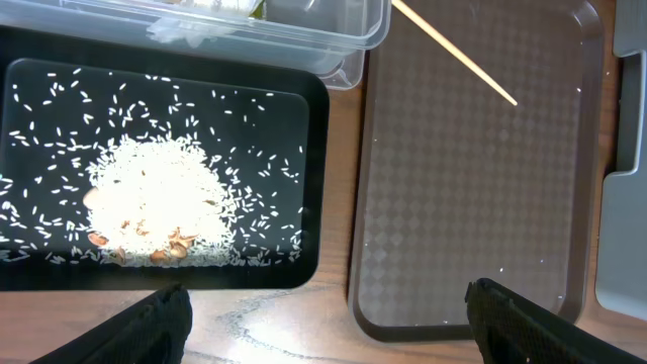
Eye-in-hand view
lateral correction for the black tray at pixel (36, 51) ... left
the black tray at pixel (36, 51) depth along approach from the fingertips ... 21 centimetres
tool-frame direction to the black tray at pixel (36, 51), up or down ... up
